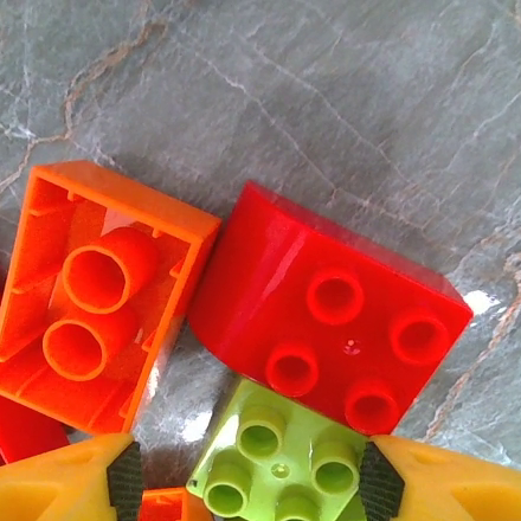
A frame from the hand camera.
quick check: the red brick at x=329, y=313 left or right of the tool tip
right
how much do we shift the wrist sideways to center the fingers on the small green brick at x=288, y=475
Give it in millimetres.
right: 7 millimetres
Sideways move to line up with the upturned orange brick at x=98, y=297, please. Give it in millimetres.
left: 29 millimetres
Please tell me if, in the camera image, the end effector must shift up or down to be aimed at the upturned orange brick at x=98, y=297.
up
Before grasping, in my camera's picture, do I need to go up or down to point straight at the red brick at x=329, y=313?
up
